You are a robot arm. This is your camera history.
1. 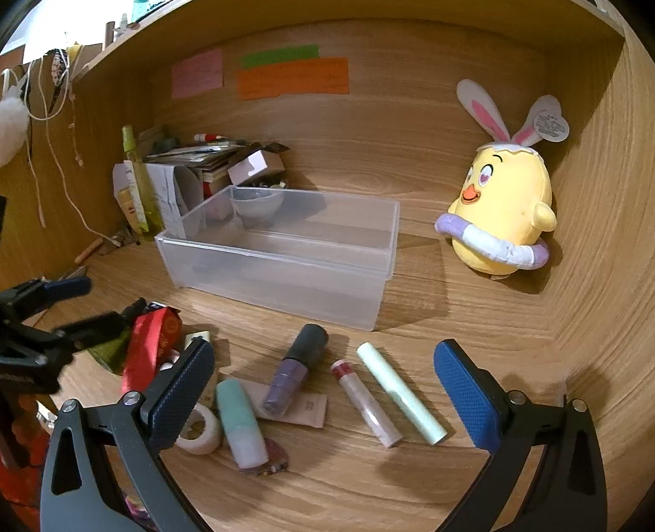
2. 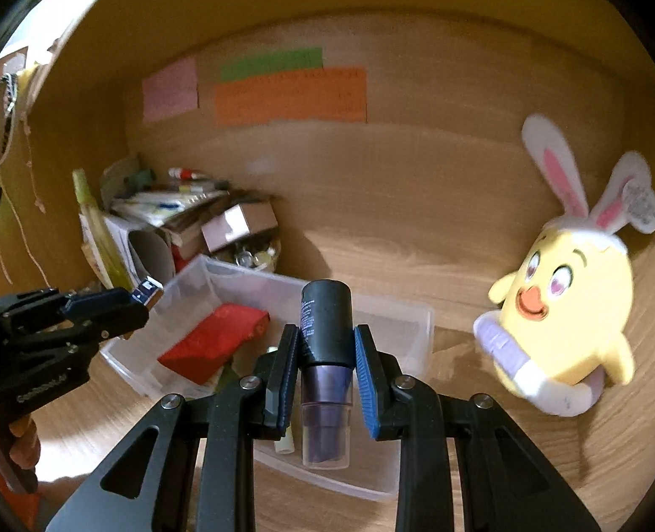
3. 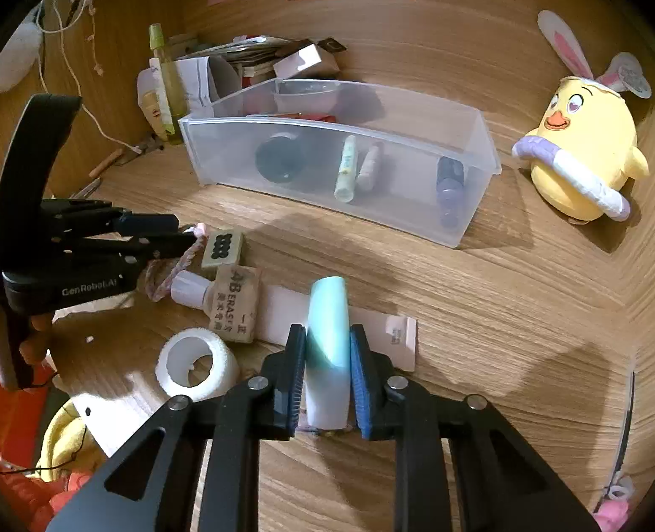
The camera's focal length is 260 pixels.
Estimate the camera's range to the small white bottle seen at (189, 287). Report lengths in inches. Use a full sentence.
The small white bottle seen at (189, 287) is at a depth of 5.4 inches.

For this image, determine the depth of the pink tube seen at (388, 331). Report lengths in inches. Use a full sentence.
The depth at the pink tube seen at (388, 331) is 5.4 inches.

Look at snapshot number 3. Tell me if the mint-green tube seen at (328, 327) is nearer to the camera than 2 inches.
No

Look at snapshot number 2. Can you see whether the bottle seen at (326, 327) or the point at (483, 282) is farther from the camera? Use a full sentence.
In terms of distance to the camera, between the bottle seen at (326, 327) and the point at (483, 282) the larger belongs to the point at (483, 282).

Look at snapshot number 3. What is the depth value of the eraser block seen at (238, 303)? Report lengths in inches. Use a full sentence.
As far as I can tell, the eraser block seen at (238, 303) is 5.1 inches from the camera.

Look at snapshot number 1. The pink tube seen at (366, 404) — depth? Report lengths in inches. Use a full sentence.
The camera sees the pink tube seen at (366, 404) at a depth of 6.9 inches.

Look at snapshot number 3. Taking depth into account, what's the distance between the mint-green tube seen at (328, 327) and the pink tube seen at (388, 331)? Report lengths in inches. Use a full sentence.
From the mint-green tube seen at (328, 327) to the pink tube seen at (388, 331) it is 1.7 inches.

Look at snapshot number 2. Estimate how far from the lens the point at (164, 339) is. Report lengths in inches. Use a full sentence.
Relative to the camera, the point at (164, 339) sits at a depth of 8.9 inches.

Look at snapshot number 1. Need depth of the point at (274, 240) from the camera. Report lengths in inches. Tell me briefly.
The depth at the point at (274, 240) is 15.2 inches.

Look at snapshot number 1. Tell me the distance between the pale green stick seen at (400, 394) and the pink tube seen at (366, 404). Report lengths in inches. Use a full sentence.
The vector from the pale green stick seen at (400, 394) to the pink tube seen at (366, 404) has a length of 1.1 inches.

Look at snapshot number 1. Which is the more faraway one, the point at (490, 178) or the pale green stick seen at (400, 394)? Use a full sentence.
Between the point at (490, 178) and the pale green stick seen at (400, 394), the one lying at greater depth is the point at (490, 178).

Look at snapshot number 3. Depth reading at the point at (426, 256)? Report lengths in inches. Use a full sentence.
From the lens, the point at (426, 256) is about 6.9 inches away.

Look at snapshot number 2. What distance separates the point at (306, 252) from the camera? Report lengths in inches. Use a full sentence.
The z-distance from the camera to the point at (306, 252) is 14.3 inches.

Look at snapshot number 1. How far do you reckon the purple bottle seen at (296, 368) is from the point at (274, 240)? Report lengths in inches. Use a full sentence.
The direct distance between the purple bottle seen at (296, 368) and the point at (274, 240) works out to 9.4 inches.

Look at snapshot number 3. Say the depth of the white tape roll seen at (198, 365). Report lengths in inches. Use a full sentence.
In camera coordinates, the white tape roll seen at (198, 365) has a depth of 5.0 inches.

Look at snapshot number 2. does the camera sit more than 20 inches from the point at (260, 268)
No

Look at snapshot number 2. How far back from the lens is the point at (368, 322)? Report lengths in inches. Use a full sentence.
The range from the camera to the point at (368, 322) is 9.5 inches.

